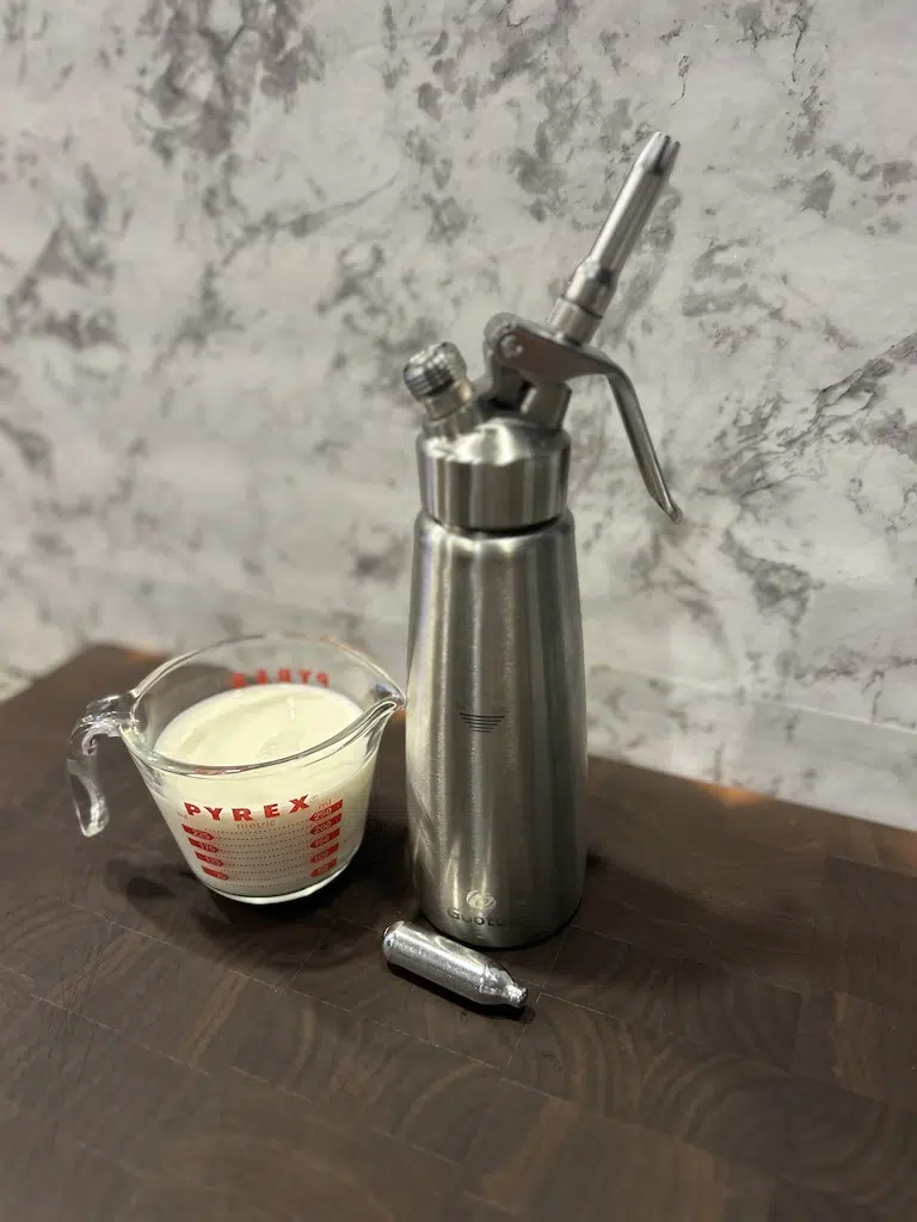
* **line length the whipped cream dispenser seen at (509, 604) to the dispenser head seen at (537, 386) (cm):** 8.7
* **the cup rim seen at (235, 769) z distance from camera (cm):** 57.2
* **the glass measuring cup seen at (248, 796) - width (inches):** 4.9
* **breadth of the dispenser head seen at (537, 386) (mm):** 113
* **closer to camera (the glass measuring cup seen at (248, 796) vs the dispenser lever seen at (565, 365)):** dispenser lever
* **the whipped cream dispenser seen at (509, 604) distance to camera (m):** 0.521
